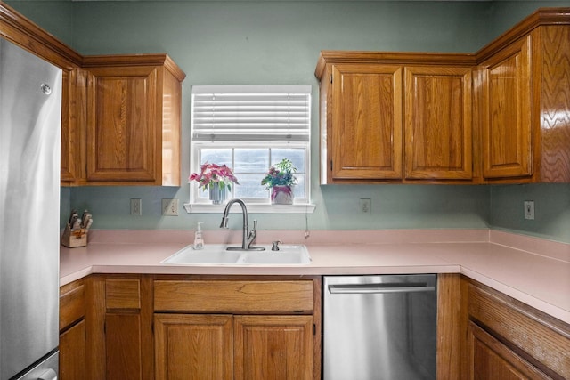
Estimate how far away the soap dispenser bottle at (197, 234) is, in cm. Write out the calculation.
Endpoints: (201, 222), (196, 249)
Physical span ≈ 17.6 cm
Span in the image = √((201 − 196)² + (249 − 222)²) = 27 px
Focal length ≈ 310 px
Distance from the camera = focal length × physical span ÷ span in the image = 310 × 17.6 ÷ 27 = 202.1 cm
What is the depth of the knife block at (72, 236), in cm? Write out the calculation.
Endpoints: (61, 236), (87, 236)
Physical span ≈ 17.3 cm
Span in the image = 87 − 61 = 26 px
Distance from the camera = focal length × physical span ÷ span in the image = 310 × 17.3 ÷ 26 = 206.3 cm
